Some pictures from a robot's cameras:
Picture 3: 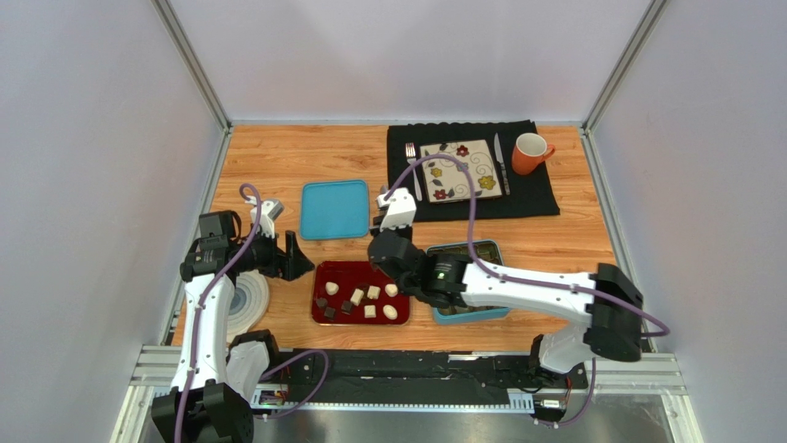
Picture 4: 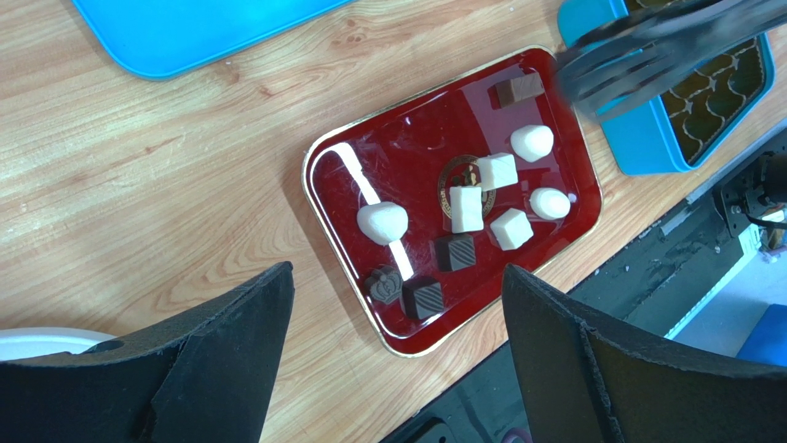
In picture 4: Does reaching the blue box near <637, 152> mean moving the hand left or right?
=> Right
